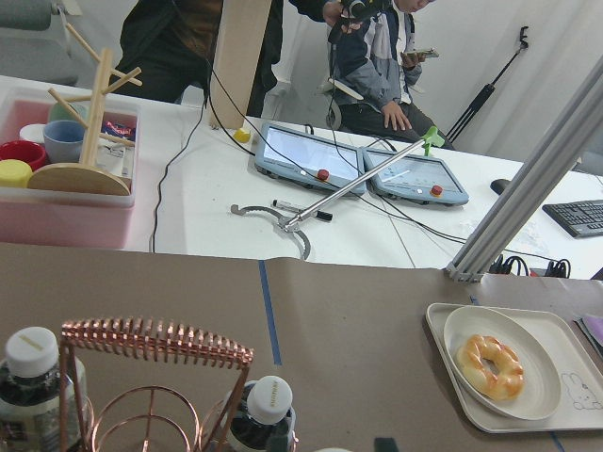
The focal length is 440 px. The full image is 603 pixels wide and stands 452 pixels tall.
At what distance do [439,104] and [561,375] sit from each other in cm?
244.4

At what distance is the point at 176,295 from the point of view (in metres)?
0.623

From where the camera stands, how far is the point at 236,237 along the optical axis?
89.7 centimetres

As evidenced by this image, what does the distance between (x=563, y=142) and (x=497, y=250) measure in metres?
0.225

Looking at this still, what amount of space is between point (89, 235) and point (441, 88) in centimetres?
257.5

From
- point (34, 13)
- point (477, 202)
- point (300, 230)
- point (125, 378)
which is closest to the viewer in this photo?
point (125, 378)

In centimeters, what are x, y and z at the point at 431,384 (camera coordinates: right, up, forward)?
(18.8, -22.6, 63.4)

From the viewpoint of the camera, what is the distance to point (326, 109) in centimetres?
239.4

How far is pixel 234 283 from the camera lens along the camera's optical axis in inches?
26.30

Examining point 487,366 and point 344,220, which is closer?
point 487,366

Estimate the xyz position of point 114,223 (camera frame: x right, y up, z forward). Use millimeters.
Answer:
(-314, 8, 734)

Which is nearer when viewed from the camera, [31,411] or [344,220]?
[31,411]

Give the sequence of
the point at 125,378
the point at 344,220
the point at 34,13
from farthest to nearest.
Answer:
the point at 34,13 → the point at 344,220 → the point at 125,378

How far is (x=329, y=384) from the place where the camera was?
1.921ft

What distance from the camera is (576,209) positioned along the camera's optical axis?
1438 mm

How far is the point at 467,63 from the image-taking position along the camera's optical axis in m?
2.722

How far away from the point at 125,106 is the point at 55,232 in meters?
0.333

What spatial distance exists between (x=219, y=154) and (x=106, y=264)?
1.761 ft

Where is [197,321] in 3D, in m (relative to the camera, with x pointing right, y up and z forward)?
(-0.143, -0.127, 0.599)

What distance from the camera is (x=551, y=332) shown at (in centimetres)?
79.9

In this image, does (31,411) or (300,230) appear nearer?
(31,411)

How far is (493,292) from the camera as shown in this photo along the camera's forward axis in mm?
837

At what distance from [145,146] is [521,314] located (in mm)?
884
